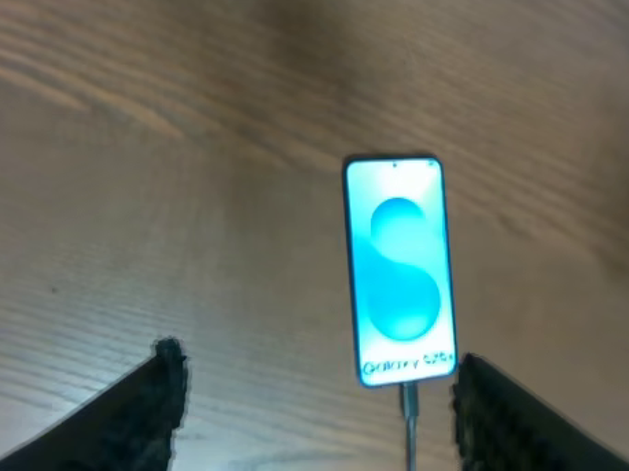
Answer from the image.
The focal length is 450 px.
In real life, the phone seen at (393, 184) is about 15.8 centimeters long.
